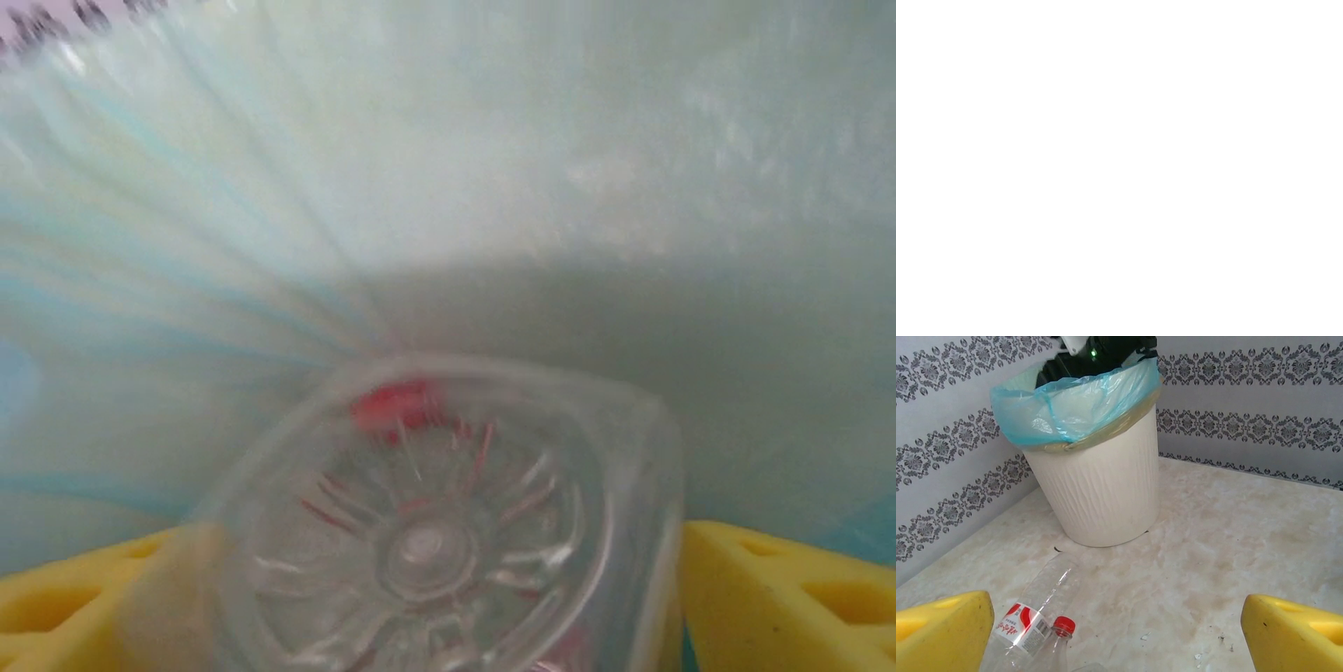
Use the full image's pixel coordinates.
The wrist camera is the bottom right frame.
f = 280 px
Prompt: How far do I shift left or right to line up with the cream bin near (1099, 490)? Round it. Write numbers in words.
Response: Three centimetres to the left.

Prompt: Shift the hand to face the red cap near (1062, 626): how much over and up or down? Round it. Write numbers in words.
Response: Seven centimetres to the left, then twenty-four centimetres down.

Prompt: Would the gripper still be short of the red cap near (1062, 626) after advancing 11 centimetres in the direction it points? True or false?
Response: True.

